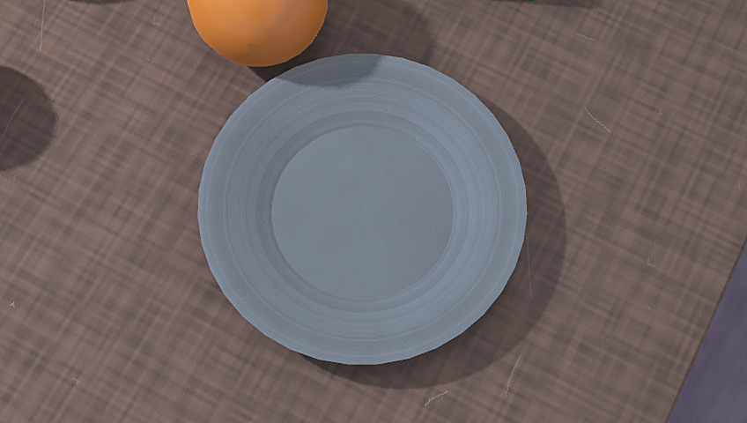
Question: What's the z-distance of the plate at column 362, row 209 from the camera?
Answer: 610 mm

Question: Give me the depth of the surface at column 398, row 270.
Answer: 599 mm

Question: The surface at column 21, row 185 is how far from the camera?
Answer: 618 mm

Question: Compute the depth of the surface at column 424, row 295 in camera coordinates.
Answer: 590 mm

